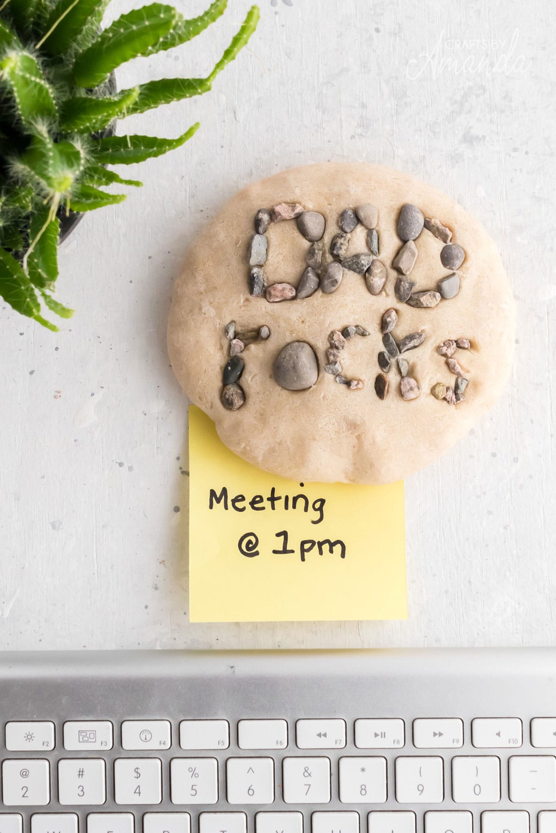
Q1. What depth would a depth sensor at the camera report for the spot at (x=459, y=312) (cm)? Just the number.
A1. 29.7

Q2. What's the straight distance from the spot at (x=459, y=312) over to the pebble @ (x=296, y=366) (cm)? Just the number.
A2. 5.9

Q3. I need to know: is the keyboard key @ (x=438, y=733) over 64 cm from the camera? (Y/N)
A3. N

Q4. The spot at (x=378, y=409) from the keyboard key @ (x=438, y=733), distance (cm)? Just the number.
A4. 11.1

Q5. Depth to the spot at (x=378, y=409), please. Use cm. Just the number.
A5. 29.6

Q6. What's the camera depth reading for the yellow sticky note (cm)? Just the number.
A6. 31.2

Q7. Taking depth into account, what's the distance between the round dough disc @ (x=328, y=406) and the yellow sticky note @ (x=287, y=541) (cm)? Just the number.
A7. 5.3

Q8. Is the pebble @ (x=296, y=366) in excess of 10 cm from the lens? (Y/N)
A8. Y

